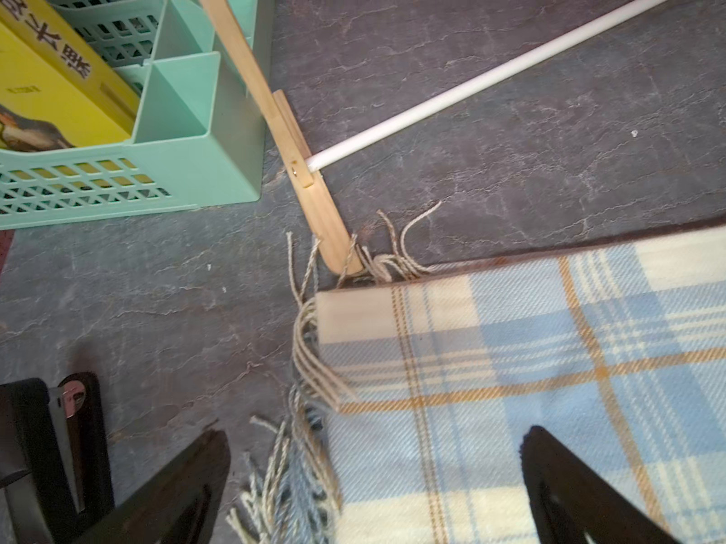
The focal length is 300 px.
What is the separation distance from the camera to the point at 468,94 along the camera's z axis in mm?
301

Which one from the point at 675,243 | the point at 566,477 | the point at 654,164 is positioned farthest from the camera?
the point at 654,164

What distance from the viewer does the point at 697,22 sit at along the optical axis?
31.0cm

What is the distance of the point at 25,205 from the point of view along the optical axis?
0.32m

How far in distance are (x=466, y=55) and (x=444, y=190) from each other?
165 millimetres

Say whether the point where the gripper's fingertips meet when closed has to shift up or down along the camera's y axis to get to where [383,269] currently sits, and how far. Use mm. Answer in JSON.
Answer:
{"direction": "up", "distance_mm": 52}

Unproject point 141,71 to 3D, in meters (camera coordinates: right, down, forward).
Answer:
(-0.195, -0.166, 0.274)

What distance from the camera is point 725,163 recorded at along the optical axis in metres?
0.26

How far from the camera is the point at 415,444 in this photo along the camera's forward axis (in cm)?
21.9

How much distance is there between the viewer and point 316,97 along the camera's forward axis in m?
0.35

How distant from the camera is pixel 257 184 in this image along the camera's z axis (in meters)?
0.32

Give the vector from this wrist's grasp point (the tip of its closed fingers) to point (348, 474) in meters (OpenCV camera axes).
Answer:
(-0.013, 0.083, 0.119)

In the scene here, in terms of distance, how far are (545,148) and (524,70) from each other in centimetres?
9.5

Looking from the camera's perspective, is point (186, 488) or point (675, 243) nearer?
point (186, 488)

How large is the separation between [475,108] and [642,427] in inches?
11.53

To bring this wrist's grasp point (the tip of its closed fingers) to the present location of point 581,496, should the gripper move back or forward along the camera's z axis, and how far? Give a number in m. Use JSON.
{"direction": "back", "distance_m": 0.028}

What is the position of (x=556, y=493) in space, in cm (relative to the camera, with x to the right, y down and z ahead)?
(5.0, 5.3, 7.7)

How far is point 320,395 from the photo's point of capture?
25.1 centimetres

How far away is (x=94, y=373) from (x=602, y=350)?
0.43 meters

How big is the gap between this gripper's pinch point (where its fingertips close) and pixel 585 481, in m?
0.06

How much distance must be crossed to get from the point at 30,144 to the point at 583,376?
0.50m

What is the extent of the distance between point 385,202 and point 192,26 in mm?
258

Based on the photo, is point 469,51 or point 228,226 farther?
point 469,51

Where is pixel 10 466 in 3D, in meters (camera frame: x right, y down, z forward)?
(-0.241, 0.125, 0.217)

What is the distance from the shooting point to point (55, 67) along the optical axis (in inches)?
8.38

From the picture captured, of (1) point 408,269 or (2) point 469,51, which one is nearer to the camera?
(1) point 408,269

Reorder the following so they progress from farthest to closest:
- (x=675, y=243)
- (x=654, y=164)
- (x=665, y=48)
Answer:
(x=665, y=48), (x=654, y=164), (x=675, y=243)
